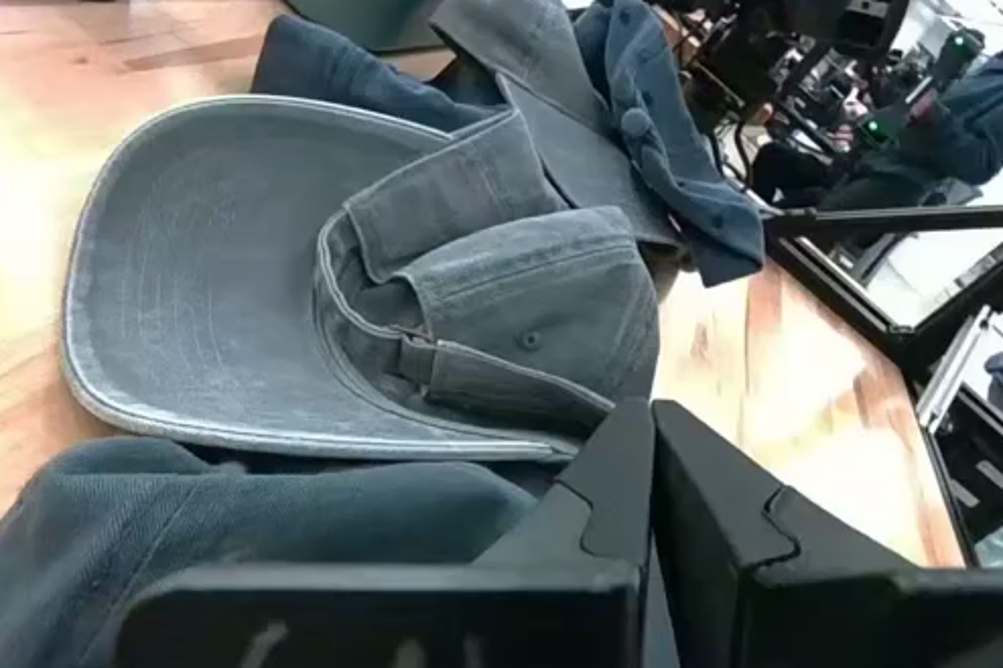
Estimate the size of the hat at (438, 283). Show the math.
Real span ≈ 19.7 cm
Endpoints: (71, 264), (655, 295)
Apparent span = √((655 - 71)² + (295 - 264)²) = 585 px
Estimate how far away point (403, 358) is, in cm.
24.7
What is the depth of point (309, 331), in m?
0.249
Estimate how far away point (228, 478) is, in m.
0.138
